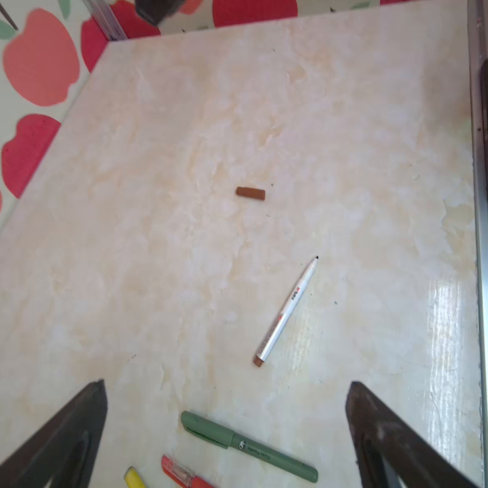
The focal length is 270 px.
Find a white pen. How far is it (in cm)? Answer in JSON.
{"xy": [286, 310], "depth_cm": 30.5}
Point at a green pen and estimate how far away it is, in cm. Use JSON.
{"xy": [202, 428], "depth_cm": 27.8}
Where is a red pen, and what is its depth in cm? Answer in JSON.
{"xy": [178, 473], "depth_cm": 27.3}
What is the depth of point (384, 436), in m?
0.072
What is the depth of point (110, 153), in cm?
50.4
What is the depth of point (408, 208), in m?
0.314
